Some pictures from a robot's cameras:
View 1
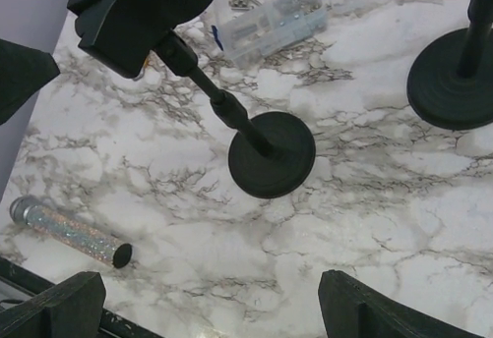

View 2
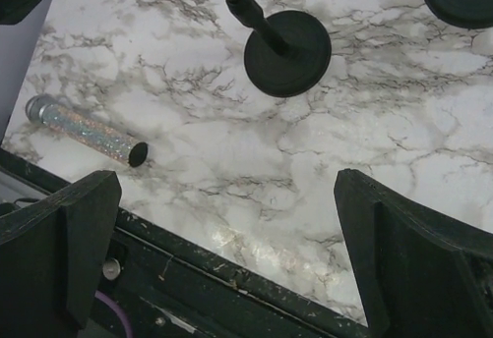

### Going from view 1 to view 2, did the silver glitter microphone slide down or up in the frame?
up

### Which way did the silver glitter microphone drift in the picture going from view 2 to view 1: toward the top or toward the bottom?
toward the bottom

